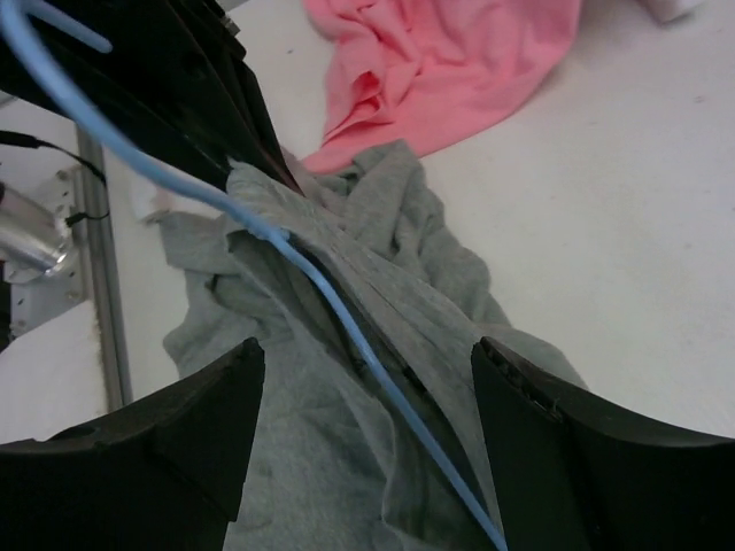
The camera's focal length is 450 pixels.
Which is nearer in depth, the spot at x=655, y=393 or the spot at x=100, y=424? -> The spot at x=100, y=424.
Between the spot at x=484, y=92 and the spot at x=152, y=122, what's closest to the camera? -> The spot at x=152, y=122.
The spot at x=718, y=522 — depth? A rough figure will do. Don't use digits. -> Five centimetres.
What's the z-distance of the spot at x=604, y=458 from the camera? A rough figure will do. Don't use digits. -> Seven centimetres.
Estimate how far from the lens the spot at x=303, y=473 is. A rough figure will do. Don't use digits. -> Thirty centimetres.
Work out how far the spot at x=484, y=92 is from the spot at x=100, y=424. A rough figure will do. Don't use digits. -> Forty-one centimetres.
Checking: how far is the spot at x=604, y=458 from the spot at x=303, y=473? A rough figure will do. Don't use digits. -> Twenty-seven centimetres.
